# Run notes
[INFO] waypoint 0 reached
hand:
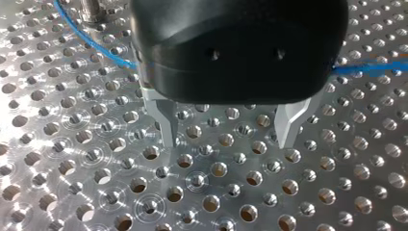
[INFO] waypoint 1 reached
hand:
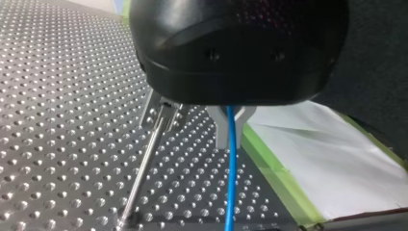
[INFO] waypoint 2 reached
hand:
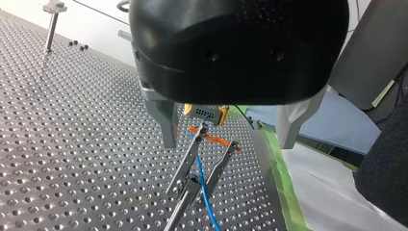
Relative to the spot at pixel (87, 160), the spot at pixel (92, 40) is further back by 66 cm.
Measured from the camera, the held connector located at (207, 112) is 43 cm away.
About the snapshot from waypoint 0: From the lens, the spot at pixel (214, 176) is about 16 cm away.
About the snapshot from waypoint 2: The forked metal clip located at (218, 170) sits 21 cm from the camera.
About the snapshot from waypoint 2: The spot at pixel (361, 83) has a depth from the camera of 130 cm.
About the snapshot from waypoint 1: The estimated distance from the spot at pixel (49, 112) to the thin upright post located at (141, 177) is 18 cm.
